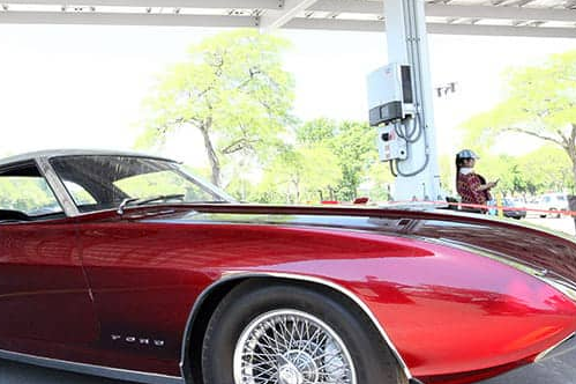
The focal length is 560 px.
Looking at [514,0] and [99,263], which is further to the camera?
[514,0]

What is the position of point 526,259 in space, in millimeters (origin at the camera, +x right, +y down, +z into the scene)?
(873, 246, 2150)

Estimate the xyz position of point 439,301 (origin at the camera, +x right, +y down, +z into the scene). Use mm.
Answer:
(491, 356, 1898)

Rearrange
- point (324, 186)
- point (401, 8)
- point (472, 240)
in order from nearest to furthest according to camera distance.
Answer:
point (472, 240) < point (401, 8) < point (324, 186)

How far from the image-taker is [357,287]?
195 cm

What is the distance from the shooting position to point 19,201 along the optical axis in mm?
3269

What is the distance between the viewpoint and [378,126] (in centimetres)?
883

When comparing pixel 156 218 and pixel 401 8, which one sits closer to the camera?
pixel 156 218

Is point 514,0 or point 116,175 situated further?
point 514,0

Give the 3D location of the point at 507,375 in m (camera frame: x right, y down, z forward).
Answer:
(1.20, 1.01, 3.24)

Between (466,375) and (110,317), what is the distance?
4.70ft

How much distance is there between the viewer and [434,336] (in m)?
1.90

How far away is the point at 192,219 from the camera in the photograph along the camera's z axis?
8.10 feet

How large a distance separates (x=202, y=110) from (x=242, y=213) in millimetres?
23497

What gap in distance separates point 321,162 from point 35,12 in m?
21.2

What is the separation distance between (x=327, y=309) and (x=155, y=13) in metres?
11.7

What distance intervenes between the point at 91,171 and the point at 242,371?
1.53 metres

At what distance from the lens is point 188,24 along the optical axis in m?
12.8

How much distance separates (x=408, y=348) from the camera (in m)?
1.91

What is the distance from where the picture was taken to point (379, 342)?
1.96 meters

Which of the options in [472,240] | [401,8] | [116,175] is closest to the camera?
[472,240]

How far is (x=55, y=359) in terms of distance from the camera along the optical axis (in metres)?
2.61

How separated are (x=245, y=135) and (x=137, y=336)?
24000 mm
